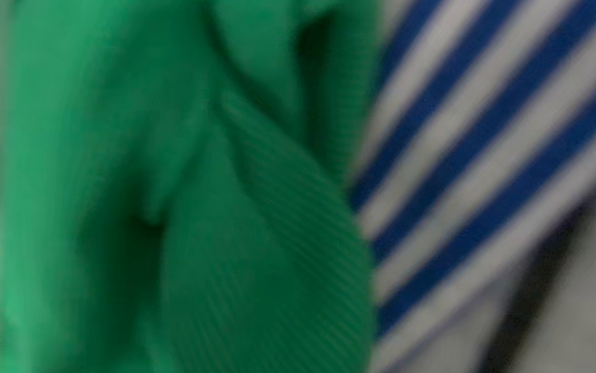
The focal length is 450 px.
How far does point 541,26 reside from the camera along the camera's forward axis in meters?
0.078

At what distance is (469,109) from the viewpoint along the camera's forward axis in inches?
3.31

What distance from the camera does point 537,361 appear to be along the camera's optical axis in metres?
0.094

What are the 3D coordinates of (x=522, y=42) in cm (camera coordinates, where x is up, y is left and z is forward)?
(2.0, -3.2, 7.9)

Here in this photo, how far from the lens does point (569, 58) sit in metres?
0.078

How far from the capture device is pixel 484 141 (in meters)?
0.085

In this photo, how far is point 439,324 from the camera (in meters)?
0.096

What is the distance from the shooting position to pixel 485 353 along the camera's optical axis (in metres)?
0.096

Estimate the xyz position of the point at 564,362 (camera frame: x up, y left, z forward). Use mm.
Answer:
(-29, -44, 93)

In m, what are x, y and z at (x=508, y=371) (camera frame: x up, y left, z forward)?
(-0.032, -0.037, 0.096)

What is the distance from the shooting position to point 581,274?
0.088 metres

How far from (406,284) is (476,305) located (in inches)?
0.47

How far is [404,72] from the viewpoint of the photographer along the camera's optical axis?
85mm

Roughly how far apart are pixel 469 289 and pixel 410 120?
0.101 feet
